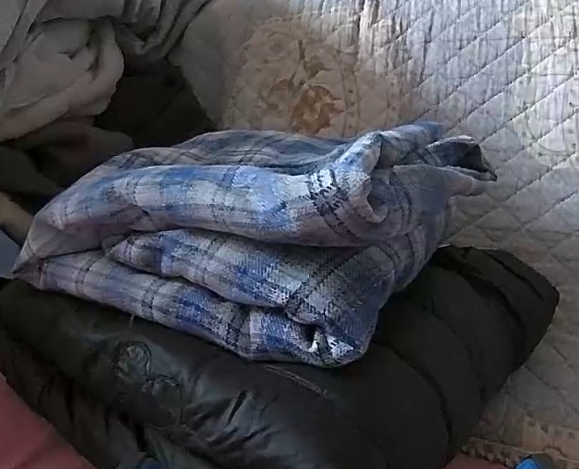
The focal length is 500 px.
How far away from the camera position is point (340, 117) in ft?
1.478

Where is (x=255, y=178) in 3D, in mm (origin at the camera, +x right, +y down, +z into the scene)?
(-13, -22, 194)

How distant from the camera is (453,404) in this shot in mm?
203

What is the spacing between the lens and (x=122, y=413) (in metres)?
0.217

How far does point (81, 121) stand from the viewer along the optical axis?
1.593 ft

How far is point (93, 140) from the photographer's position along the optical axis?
1.540 ft

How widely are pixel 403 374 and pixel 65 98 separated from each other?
42.6cm

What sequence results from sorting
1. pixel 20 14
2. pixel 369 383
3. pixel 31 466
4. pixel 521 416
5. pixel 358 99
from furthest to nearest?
pixel 358 99, pixel 20 14, pixel 521 416, pixel 31 466, pixel 369 383

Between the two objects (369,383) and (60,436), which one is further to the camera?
(60,436)

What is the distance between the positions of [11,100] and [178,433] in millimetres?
349

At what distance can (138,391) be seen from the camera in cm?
20.3

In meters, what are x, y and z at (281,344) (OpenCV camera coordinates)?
(-0.003, 0.042, 0.186)

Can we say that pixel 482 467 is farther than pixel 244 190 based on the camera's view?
Yes

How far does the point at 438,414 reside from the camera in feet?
0.642

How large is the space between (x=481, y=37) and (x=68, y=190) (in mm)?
340

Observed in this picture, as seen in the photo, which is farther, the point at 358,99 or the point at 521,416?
the point at 358,99

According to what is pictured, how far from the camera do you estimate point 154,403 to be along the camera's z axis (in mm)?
198

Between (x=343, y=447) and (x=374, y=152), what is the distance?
4.41 inches

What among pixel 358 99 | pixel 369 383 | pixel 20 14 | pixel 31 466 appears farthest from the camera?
pixel 358 99

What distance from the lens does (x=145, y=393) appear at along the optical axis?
0.200 metres

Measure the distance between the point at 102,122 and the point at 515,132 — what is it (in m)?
0.422

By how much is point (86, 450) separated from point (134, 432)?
4.8 cm

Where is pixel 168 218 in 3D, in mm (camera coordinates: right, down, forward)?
(-50, -8, 205)
